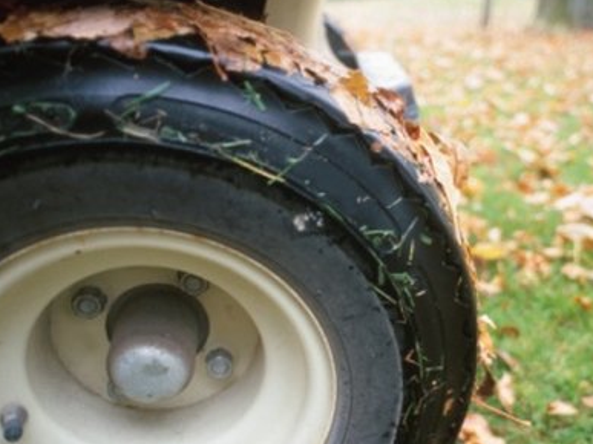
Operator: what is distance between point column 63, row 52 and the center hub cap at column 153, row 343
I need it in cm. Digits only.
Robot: 14.4
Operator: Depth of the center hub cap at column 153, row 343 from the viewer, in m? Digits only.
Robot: 0.440
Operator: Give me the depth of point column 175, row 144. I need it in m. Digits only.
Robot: 0.385
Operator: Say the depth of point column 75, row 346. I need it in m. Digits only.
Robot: 0.480
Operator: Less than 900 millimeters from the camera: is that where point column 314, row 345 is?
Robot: Yep.
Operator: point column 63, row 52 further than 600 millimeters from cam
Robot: Nope.
